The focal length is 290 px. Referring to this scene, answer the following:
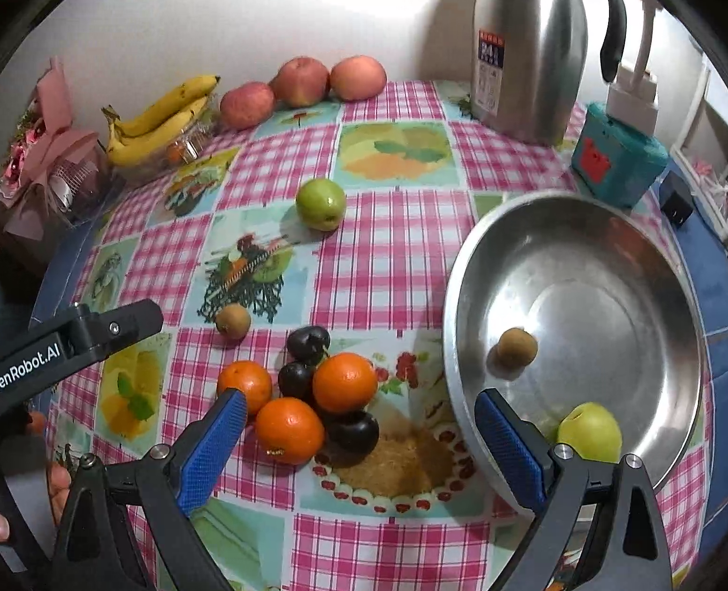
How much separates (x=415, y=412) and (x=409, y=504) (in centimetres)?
5.9

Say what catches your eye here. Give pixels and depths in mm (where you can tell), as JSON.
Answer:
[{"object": "brown kiwi", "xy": [517, 347], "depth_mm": 148}, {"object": "yellow-green apple", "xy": [591, 432], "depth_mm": 106}, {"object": "green apple", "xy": [321, 204], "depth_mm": 200}, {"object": "teal box", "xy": [617, 152]}, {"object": "loose kiwi", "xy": [233, 320], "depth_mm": 182}, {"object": "steel bowl", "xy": [643, 251]}]

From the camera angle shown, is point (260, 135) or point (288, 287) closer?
point (288, 287)

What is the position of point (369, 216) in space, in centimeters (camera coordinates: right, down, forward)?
(0.5, -6.5, 22.9)

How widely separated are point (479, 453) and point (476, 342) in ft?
0.226

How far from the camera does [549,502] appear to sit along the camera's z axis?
0.148ft

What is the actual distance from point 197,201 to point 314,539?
1.110ft

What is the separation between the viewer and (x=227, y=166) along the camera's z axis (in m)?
0.296

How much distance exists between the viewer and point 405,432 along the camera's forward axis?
0.513 ft

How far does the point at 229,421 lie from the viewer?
0.089m

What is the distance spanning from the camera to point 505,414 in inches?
3.35

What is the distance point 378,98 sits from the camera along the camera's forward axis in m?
0.323

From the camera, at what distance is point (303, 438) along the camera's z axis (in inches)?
5.31

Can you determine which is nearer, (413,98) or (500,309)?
(500,309)

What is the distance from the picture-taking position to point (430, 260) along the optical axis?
0.665ft

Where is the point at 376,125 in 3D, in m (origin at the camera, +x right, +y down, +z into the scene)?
(0.015, -0.191, 0.284)

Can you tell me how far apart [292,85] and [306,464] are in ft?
1.362

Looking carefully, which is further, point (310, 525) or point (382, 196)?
point (382, 196)
